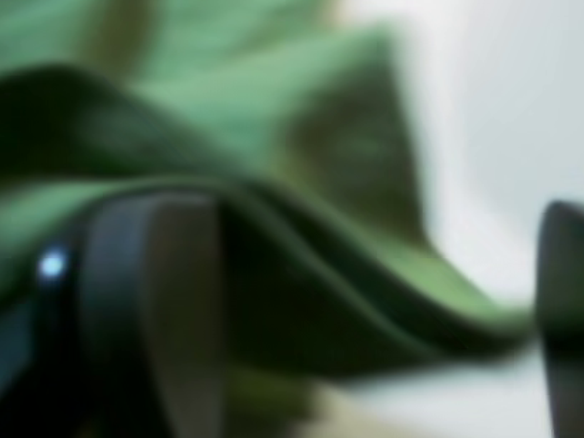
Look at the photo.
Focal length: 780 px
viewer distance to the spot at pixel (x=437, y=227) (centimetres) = 23
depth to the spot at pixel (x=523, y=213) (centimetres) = 24
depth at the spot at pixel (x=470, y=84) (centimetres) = 27
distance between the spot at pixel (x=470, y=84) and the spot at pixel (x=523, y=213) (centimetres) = 5
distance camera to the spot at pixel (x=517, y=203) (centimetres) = 24
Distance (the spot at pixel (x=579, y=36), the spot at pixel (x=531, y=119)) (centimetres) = 5
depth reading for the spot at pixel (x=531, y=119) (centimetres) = 27
